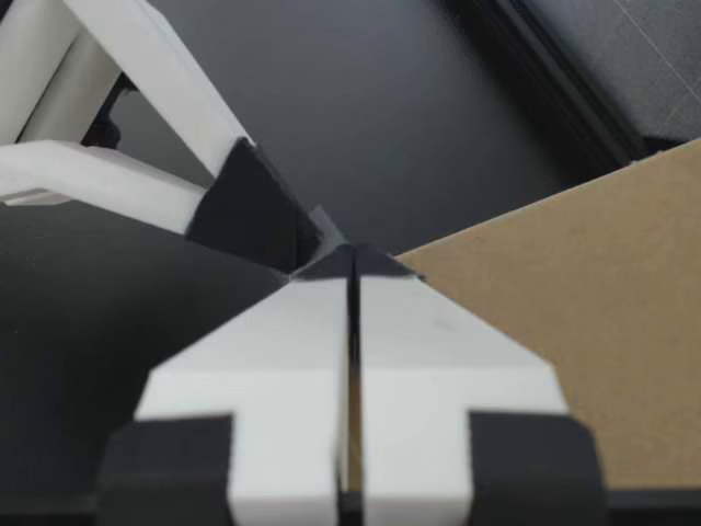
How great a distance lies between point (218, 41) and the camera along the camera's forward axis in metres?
0.36

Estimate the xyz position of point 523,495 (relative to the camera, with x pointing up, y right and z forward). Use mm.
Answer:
(-18, 14, 56)

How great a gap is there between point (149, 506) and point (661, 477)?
0.13 m

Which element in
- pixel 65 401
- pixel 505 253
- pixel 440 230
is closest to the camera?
pixel 505 253

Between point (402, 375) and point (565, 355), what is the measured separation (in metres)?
0.10

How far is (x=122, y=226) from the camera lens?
30.4cm

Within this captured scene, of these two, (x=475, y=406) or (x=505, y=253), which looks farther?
(x=505, y=253)

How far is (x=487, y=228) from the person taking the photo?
0.16 meters

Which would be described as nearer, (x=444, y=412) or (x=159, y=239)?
(x=444, y=412)

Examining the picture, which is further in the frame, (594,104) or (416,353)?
(594,104)

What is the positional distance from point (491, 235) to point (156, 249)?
0.18m

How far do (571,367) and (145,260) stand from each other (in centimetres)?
19.9

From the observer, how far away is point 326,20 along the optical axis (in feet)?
1.23

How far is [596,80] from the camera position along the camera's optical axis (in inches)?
14.51

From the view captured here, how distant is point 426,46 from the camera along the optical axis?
1.236 feet

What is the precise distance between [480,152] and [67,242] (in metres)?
0.20

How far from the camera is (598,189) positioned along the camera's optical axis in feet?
0.54

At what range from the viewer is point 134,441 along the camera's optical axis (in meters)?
0.06

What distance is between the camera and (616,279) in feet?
0.53

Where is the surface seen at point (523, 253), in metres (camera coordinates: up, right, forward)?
(0.004, 0.040, 0.160)

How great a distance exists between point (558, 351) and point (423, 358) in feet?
0.31

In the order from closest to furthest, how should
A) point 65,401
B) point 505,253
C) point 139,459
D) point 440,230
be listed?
point 139,459, point 505,253, point 65,401, point 440,230

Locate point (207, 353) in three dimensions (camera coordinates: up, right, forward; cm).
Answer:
(-0.9, -1.5, 7.4)
